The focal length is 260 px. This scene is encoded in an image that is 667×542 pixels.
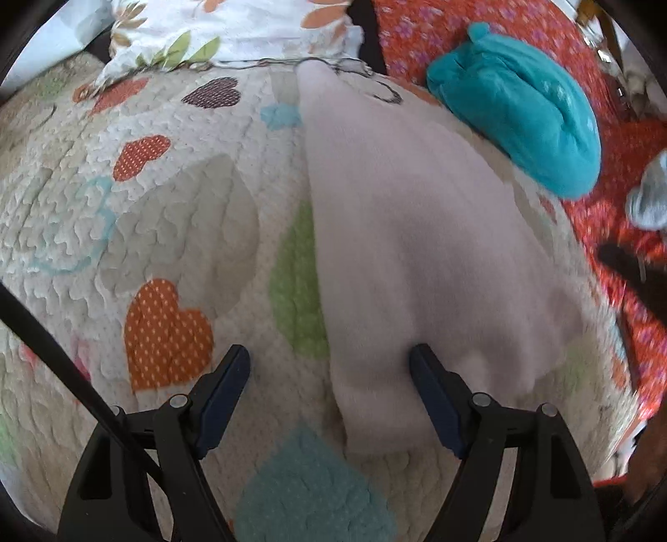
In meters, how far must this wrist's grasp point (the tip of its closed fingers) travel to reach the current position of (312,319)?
0.016

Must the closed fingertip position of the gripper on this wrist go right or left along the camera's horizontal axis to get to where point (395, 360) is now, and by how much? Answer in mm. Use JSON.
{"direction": "right", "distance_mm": 30}

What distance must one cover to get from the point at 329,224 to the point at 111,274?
136 millimetres

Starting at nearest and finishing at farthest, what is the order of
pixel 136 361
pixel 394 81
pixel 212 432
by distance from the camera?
1. pixel 212 432
2. pixel 136 361
3. pixel 394 81

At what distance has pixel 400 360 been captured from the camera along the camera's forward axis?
0.108 m

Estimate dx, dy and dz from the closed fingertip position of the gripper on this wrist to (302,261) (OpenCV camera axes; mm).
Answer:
(-16, -45, 15)

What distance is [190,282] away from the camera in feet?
0.410

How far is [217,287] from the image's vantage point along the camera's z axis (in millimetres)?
127

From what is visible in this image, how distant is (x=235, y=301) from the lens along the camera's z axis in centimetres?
12.7

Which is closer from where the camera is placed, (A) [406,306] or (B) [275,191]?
(A) [406,306]

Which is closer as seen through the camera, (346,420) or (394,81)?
(346,420)

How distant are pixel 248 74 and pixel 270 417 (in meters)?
0.357

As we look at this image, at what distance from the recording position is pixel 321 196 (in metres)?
0.135

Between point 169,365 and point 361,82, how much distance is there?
1.244ft

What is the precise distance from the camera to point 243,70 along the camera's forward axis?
9.38 inches

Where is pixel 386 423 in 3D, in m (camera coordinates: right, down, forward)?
(0.025, 0.065, 0.101)

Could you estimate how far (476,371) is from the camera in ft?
0.364

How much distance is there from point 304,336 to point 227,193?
10.7 centimetres

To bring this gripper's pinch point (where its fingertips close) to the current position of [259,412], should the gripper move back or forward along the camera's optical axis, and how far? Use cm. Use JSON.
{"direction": "back", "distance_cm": 2.6}

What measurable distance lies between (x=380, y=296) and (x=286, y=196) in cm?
9.6

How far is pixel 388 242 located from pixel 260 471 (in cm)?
12.5

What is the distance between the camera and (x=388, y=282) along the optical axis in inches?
4.52

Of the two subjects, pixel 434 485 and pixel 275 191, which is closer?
pixel 434 485

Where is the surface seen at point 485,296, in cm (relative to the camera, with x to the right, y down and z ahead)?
(7.9, 0.9, 11.3)

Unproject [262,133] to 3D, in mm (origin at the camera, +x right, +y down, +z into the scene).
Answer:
(-59, -126, 191)

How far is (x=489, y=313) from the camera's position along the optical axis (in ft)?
0.366

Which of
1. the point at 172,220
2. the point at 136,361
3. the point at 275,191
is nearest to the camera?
the point at 136,361
